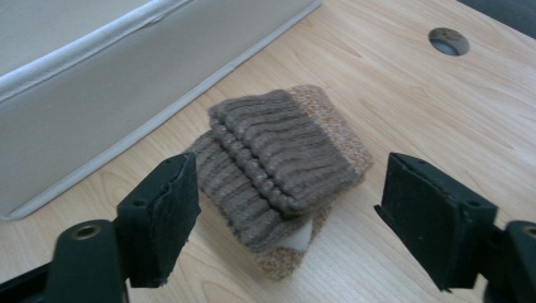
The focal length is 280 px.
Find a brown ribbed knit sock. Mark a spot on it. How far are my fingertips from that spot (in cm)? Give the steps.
Where the fingertips would meet: at (289, 172), depth ≈ 11.2 cm
Brown ribbed knit sock: at (282, 154), depth ≈ 15.3 cm
Ahead = object depth − fingertip depth = 15.3 − 11.2 = 4.1 cm
Right of the fingertips ≈ 0.0 cm
Down from the fingertips ≈ -0.7 cm
Straight-line distance = √(ahead² + right² + down²) = √(4.1² + 0.0² + (-0.7)²) = 4.2 cm
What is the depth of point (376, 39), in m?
0.325
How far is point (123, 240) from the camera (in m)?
0.066
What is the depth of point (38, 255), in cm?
19.9
